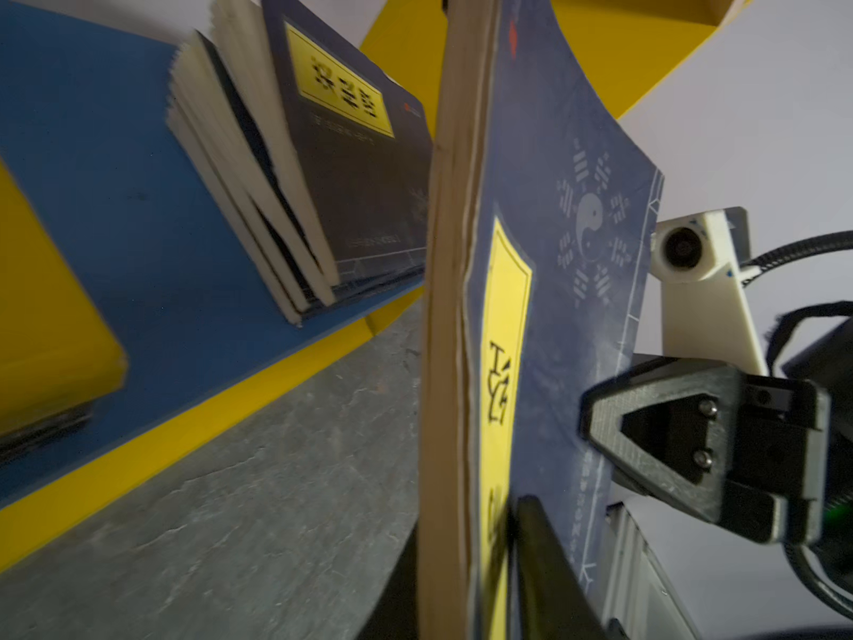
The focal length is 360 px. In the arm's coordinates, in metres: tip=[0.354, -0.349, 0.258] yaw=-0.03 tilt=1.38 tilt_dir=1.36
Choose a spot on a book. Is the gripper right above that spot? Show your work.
Book: pixel (303, 136)
Where the gripper would land: below the image
Gap right in the image ≈ -0.089 m
Gap up in the image ≈ 0.144 m
Image right, in the arm's axes = (cos(yaw), sin(yaw)) = (cos(-0.03), sin(-0.03)) = (1.000, -0.030)
Image up, in the arm's axes = (-sin(yaw), cos(yaw)) = (0.030, 1.000)
Move = gap right × image right + gap up × image up = -0.089 × (1.000, -0.030) + 0.144 × (0.030, 1.000) = (-0.085, 0.147) m
Goal = tip + move = (0.354, -0.349) + (-0.085, 0.147) = (0.269, -0.202) m
Distance to move = √((-0.085)² + 0.147²) = 0.170 m
Lined up (within 0.02 m)? 0.170 ≥ 0.02, so no
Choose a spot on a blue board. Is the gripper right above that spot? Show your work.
Blue board: pixel (61, 81)
Where the gripper would land: below the image
Gap right in the image ≈ -0.186 m
Gap up in the image ≈ 0.161 m
Image right, in the arm's axes = (cos(yaw), sin(yaw)) = (cos(-0.03), sin(-0.03)) = (1.000, -0.030)
Image up, in the arm's axes = (-sin(yaw), cos(yaw)) = (0.030, 1.000)
Move = gap right × image right + gap up × image up = -0.186 × (1.000, -0.030) + 0.161 × (0.030, 1.000) = (-0.181, 0.167) m
Goal = tip + move = (0.354, -0.349) + (-0.181, 0.167) = (0.173, -0.182) m
Distance to move = √((-0.181)² + 0.167²) = 0.246 m
Lined up (within 0.02 m)? 0.246 ≥ 0.02, so no
